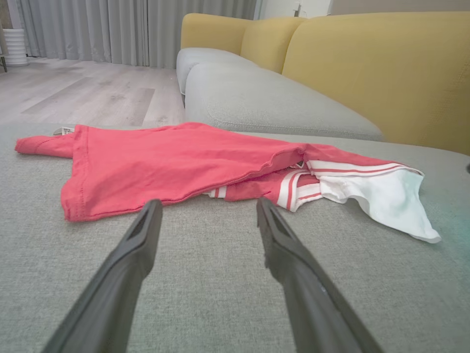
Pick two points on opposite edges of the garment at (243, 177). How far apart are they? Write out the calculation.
Physical span: about 39.7 cm
Edge pixels: (72, 168), (418, 188)
Span in pixels = sqrt((418 - 72)^2 + (188 - 168)^2) = 347 px
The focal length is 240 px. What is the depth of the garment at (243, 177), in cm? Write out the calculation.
Depth = focal length * physical span / span in pixels = 240 * 39.7 / 347 = 27.5 cm
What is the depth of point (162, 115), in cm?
162.3
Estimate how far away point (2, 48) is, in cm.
218.1
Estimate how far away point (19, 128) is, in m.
0.35
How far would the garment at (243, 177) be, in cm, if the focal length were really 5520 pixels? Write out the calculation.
Depth = focal length * physical span / span in pixels = 5520 * 39.7 / 347 = 631.5 cm
